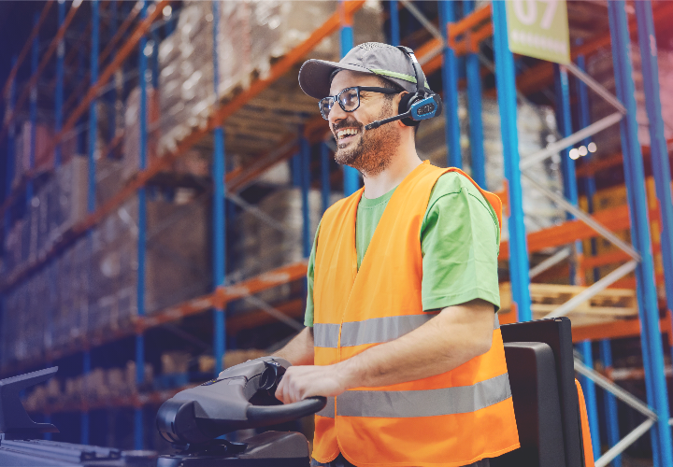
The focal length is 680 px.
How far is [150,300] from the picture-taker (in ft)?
28.3

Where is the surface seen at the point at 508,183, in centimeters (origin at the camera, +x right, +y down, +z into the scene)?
(100, -29, 393)

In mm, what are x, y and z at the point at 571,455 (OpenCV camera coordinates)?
(553, 522, 1597)

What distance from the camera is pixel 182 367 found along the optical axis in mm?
8633

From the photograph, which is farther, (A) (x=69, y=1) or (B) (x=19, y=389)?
(A) (x=69, y=1)

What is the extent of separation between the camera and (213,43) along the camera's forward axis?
24.8ft

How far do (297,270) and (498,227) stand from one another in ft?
15.9

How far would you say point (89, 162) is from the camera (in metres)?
11.3

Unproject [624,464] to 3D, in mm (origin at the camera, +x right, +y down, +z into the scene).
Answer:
(2697, 2164, 6352)

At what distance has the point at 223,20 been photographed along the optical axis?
7402mm

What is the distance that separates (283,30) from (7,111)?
13036 millimetres

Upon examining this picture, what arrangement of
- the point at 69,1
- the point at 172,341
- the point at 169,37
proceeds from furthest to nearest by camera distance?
1. the point at 69,1
2. the point at 172,341
3. the point at 169,37

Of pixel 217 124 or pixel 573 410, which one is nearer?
pixel 573 410

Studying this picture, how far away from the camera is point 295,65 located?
20.9ft

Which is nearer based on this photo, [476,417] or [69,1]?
[476,417]

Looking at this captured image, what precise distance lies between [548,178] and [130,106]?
6.34 metres

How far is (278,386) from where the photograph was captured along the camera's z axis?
59.2 inches

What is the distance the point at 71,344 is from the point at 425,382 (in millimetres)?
10813

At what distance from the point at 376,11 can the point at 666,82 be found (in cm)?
286

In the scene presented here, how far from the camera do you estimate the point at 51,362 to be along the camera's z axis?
1367 cm

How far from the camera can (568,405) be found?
1.62 metres

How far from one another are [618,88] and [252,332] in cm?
637

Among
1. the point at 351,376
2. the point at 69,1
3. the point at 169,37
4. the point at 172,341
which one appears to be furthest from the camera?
the point at 69,1
